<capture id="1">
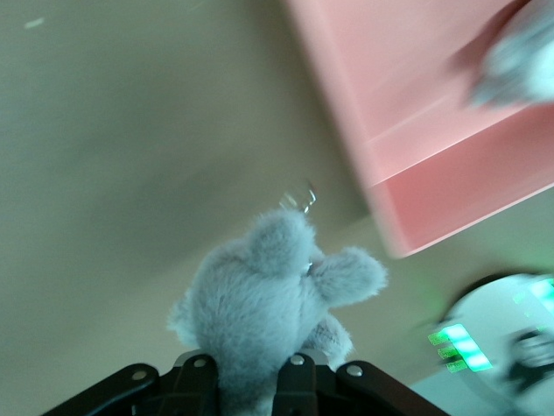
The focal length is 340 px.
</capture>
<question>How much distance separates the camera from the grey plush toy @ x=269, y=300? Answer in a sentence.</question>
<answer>The grey plush toy @ x=269, y=300 has a depth from the camera of 0.132 meters.</answer>
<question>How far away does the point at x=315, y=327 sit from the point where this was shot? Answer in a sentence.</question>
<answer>The estimated depth of the point at x=315, y=327 from the camera is 0.152 meters.</answer>
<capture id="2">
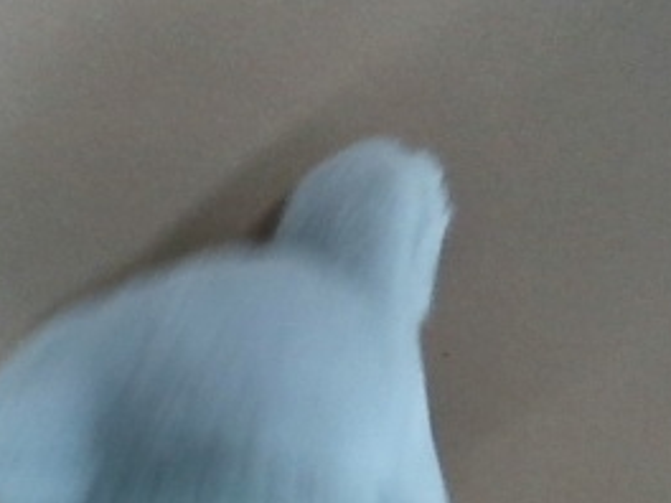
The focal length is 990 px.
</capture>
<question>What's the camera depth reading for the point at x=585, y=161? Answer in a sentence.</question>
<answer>The camera sees the point at x=585, y=161 at a depth of 0.218 meters.</answer>
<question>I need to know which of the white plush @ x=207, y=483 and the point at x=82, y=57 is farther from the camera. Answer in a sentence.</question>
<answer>Of the white plush @ x=207, y=483 and the point at x=82, y=57, the one sitting further away is the point at x=82, y=57.</answer>
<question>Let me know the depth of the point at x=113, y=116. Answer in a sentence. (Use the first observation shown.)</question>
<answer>Looking through the camera, the point at x=113, y=116 is about 0.283 meters away.</answer>
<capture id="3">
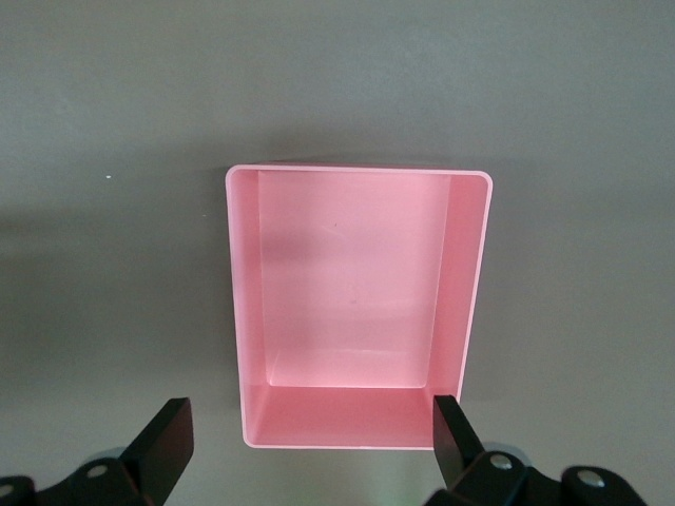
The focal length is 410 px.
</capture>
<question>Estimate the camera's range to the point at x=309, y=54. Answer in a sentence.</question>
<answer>In camera coordinates, the point at x=309, y=54 has a depth of 0.416 meters.</answer>
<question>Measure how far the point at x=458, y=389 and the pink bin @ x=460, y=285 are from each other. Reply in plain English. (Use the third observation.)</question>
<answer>Straight-line distance, the point at x=458, y=389 to the pink bin @ x=460, y=285: 0.115 meters.</answer>
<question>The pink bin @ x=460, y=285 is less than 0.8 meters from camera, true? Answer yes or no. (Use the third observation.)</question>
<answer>Yes</answer>
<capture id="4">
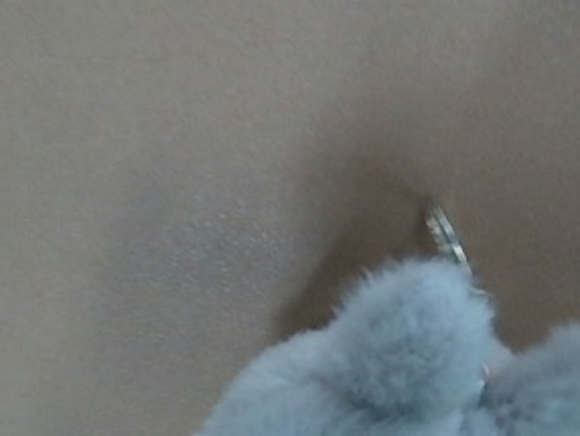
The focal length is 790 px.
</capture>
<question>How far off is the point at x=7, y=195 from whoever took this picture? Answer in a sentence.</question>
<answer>The depth of the point at x=7, y=195 is 0.182 meters.</answer>
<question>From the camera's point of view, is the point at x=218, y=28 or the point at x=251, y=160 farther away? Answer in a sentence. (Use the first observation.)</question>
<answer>Between the point at x=251, y=160 and the point at x=218, y=28, the more distant from the lens is the point at x=251, y=160.</answer>
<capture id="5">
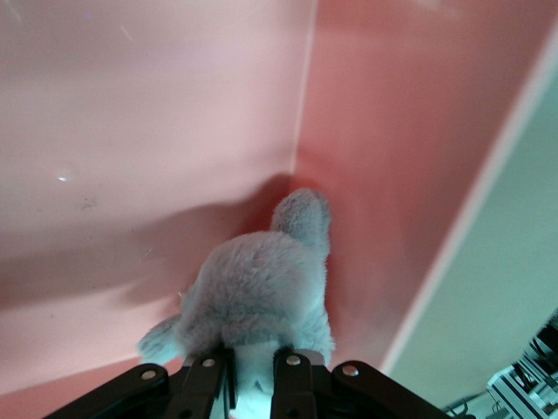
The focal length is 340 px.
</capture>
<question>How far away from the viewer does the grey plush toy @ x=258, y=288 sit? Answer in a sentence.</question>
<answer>Measured from the camera, the grey plush toy @ x=258, y=288 is 0.129 meters away.</answer>
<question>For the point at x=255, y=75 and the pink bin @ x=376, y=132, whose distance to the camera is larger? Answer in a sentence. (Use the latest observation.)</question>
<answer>Depth comparison of the point at x=255, y=75 and the pink bin @ x=376, y=132: the farther is the point at x=255, y=75.</answer>
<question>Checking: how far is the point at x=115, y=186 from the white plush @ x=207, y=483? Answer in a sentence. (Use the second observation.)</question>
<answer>The distance of the point at x=115, y=186 from the white plush @ x=207, y=483 is about 0.079 meters.</answer>
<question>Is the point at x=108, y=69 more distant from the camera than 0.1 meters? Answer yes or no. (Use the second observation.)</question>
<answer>Yes</answer>
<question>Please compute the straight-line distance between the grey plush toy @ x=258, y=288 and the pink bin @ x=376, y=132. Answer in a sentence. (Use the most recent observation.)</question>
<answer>The distance of the grey plush toy @ x=258, y=288 from the pink bin @ x=376, y=132 is about 0.073 meters.</answer>
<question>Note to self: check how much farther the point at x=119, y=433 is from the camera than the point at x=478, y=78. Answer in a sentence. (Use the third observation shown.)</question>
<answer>The extra depth of the point at x=119, y=433 over the point at x=478, y=78 is 0.154 meters.</answer>
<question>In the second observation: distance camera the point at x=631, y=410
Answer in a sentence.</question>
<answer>The depth of the point at x=631, y=410 is 0.234 meters.</answer>
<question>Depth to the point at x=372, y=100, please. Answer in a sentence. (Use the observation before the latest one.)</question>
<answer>The point at x=372, y=100 is at a depth of 0.158 meters.</answer>
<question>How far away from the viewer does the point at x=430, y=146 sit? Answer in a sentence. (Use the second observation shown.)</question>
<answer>The picture puts the point at x=430, y=146 at a depth of 0.217 meters.</answer>
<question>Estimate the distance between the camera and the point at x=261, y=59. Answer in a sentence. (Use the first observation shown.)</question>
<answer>Looking through the camera, the point at x=261, y=59 is about 0.279 meters away.</answer>
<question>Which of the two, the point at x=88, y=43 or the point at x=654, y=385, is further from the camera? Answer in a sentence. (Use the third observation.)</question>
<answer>Of the pair the point at x=88, y=43 and the point at x=654, y=385, the one farther out is the point at x=654, y=385.</answer>
